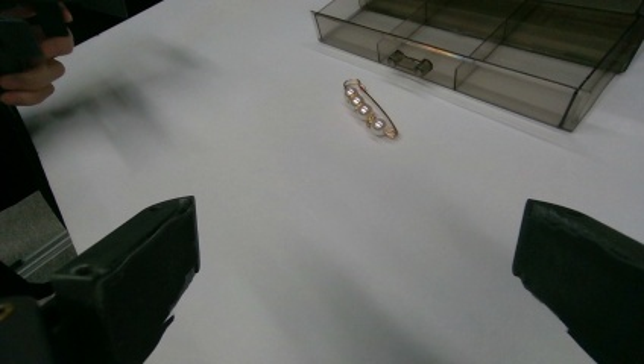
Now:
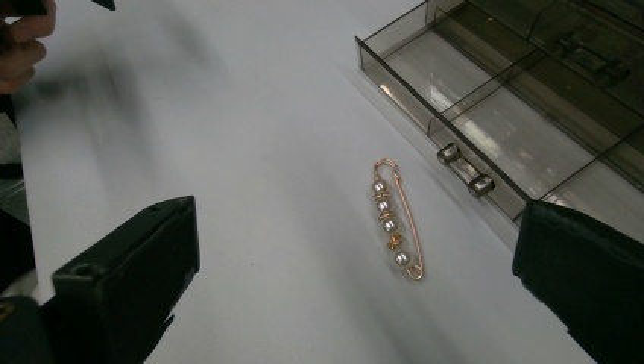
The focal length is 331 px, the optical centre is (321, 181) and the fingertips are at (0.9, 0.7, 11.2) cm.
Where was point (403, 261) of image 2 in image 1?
[380, 126]
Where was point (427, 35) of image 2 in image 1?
[364, 12]
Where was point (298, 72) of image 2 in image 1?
[272, 54]
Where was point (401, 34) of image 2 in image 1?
[345, 11]
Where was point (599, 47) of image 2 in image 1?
out of view
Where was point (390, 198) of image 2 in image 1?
[360, 96]
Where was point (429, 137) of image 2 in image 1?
[380, 62]
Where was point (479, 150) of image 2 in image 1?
[415, 40]
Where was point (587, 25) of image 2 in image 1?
out of view
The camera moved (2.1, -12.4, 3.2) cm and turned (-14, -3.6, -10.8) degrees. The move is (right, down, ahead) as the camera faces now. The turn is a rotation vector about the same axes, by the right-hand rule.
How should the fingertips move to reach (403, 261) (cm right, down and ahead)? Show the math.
Match in image 1: (380, 126)
Lens distortion: small
With the camera's turn undone = (380, 126) rotated by (14, 3.6, 10.8) degrees = (425, 52)
Disparity in y = 52 - 261 = -209 px
Pixels from centre = 52 - 181 = -129 px
Depth = (focal length * move down - pixels from centre * move ahead) / disparity = (331 * (-12.4) - (-129) * 3.2) / (-209) = (-4104.4 - (-412.8)) / (-209) = -3691.6 / (-209) = 17.7 cm
Right of the camera = (x - centre x) * depth / focal length = (403 - 321) * 17.7 / 331 = 4.4 cm
Down from the camera = (y - centre y) * depth / focal length = (261 - 181) * 17.7 / 331 = 4.3 cm
From the fingertips = (right, down, depth) - fingertips = (4.4, 4.3, 17.7) - (0.9, 0.7, 11.2) = (3.5, 3.6, 6.5) cm
Between the fingers? no
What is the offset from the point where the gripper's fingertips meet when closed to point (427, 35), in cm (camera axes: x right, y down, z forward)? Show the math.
Match in image 1: (364, 12)
Lens distortion: small
With the camera's turn undone = (364, 12) rotated by (14, 3.6, 10.8) degrees = (441, -94)
Disparity in y = -94 - 35 = -129 px
Pixels from centre = -94 - 181 = -275 px
Depth = (focal length * move down - pixels from centre * move ahead) / disparity = (331 * (-12.4) - (-275) * 3.2) / (-129) = (-4104.4 - (-880)) / (-129) = -3224.4 / (-129) = 25.0 cm
Right of the camera = (x - centre x) * depth / focal length = (427 - 321) * 25.0 / 331 = 8.0 cm
Down from the camera = (y - centre y) * depth / focal length = (35 - 181) * 25.0 / 331 = -11.0 cm
From the fingertips = (right, down, depth) - fingertips = (8.0, -11.0, 25.0) - (0.9, 0.7, 11.2) = (7.1, -11.7, 13.8) cm
Between the fingers? no
